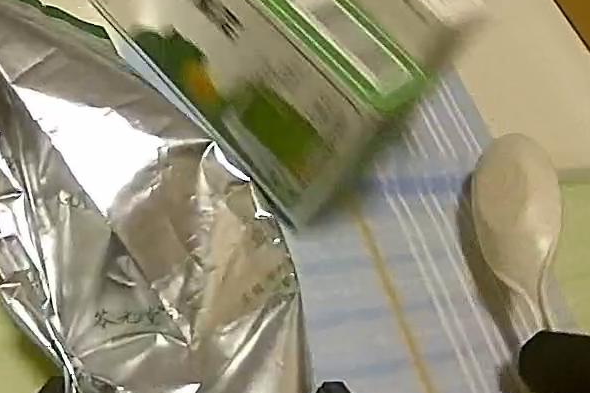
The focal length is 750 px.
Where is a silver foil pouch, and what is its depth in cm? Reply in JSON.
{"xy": [142, 259], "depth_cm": 13.9}
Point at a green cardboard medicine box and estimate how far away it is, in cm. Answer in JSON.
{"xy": [292, 74], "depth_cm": 19.9}
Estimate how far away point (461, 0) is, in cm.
20.1
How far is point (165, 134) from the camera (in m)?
0.151
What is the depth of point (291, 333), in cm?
13.6
